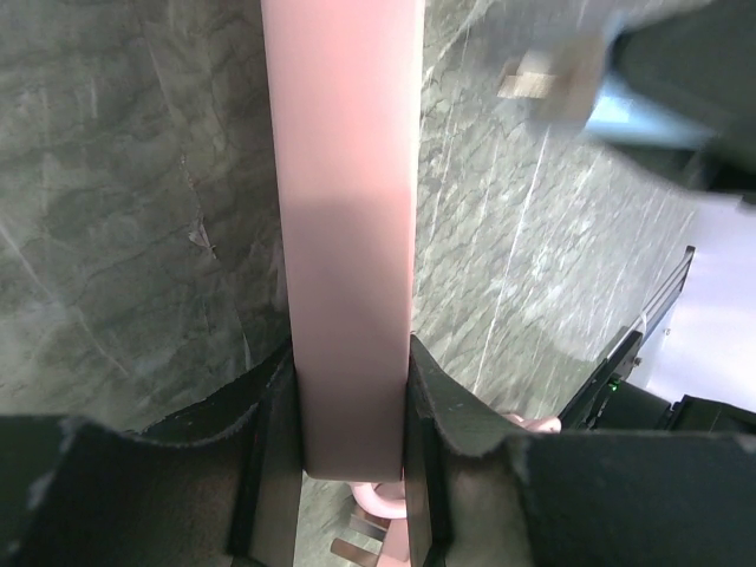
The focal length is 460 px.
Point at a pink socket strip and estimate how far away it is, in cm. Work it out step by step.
Location: (349, 236)
Edge pixels: (282, 240), (414, 240)
Span in the image = 414 − 282 = 132 px
Physical span ≈ 2.6 cm
Distance from the camera = focal length × physical span ÷ span in the image = 460 × 2.6 ÷ 132 = 9.1 cm
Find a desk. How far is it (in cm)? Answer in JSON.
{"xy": [141, 178], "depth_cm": 10.0}
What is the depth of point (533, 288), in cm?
27.7
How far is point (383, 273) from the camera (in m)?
0.09
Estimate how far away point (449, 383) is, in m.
0.10
